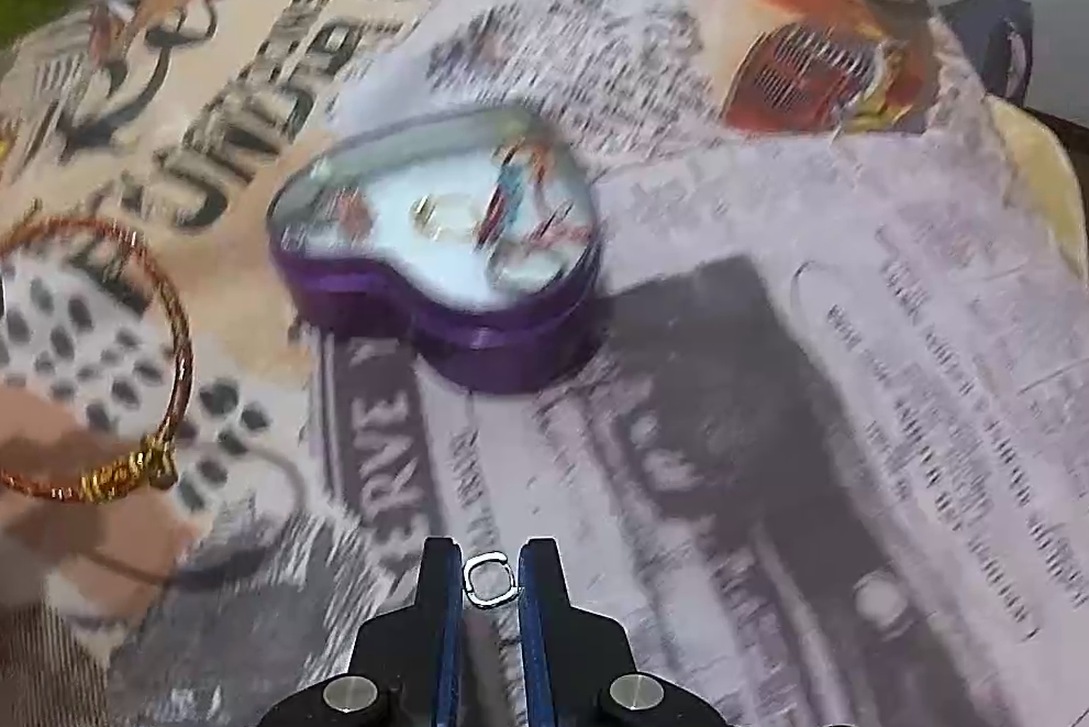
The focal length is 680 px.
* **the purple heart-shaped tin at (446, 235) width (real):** 90 millimetres
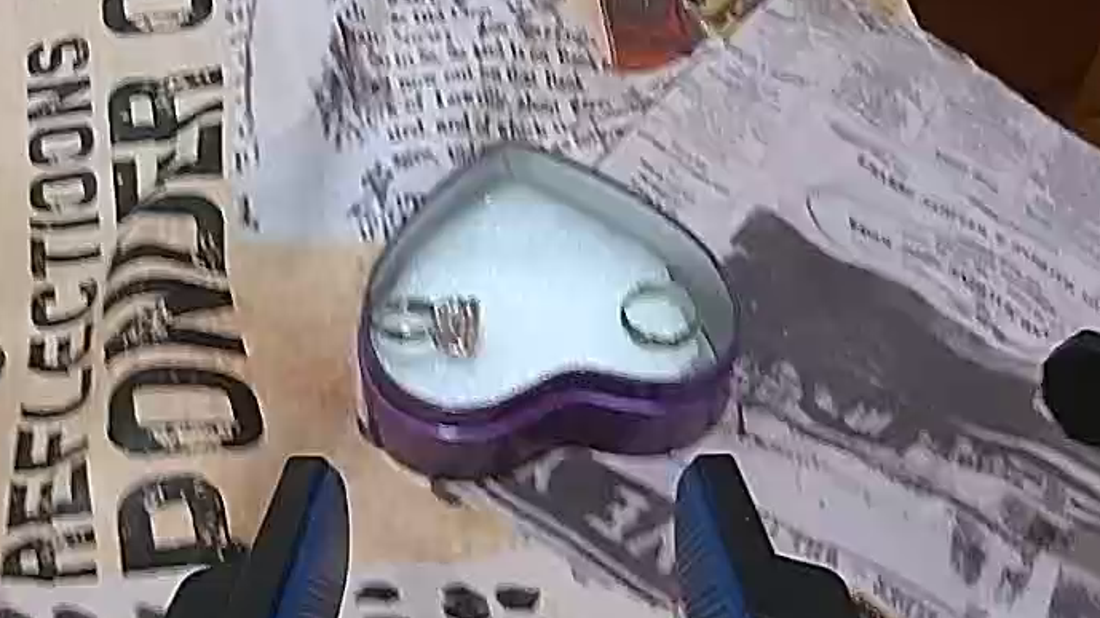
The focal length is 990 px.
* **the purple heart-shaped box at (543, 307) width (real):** 101 millimetres
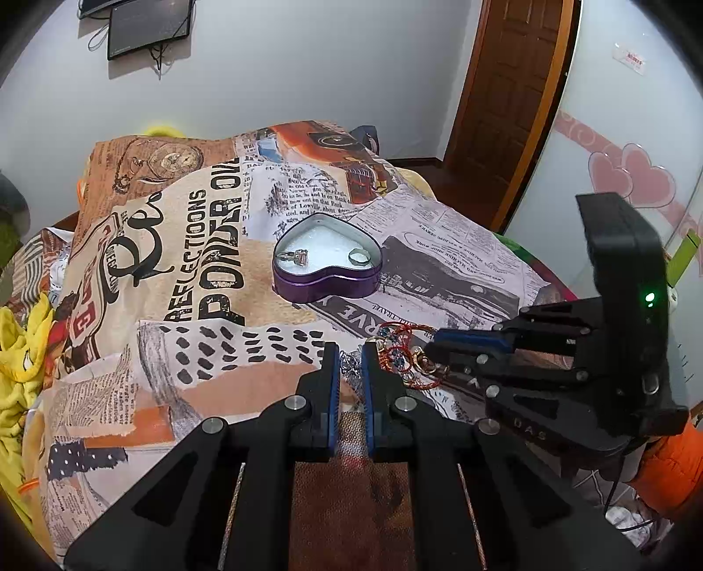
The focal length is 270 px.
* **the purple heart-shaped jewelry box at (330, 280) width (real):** 102 millimetres
